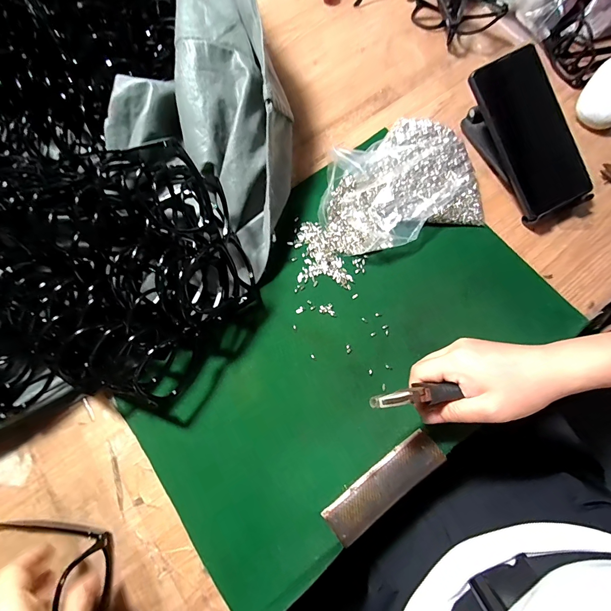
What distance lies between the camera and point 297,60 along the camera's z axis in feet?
1.514

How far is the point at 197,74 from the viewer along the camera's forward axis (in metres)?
0.337

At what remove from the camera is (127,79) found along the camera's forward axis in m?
0.343

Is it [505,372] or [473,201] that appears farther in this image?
[473,201]

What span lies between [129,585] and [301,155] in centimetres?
46.7

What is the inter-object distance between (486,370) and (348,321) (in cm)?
13.8

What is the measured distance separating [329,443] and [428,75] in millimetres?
471

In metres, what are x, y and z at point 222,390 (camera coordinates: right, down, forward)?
(-0.083, 0.085, 0.343)

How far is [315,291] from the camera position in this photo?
0.368 meters

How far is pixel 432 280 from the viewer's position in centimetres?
37.0

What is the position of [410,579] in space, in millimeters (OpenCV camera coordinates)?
(102, 267, 336)

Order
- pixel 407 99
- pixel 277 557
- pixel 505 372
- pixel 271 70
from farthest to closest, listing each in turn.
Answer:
pixel 407 99
pixel 271 70
pixel 277 557
pixel 505 372

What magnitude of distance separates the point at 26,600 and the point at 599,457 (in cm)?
144.6

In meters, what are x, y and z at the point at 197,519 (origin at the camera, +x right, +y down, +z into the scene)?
(-0.097, 0.192, 0.310)

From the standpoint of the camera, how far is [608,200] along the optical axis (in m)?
0.382

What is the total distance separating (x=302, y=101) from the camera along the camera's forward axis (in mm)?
444

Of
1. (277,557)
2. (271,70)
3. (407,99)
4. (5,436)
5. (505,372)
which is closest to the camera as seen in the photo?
(505,372)

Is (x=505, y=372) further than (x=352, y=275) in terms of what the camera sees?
No

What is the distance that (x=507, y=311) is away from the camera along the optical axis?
35.6cm

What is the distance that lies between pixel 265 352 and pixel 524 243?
11.90 inches

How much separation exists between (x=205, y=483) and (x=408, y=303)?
263mm

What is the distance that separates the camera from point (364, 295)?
363mm

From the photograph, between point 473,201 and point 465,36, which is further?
point 465,36
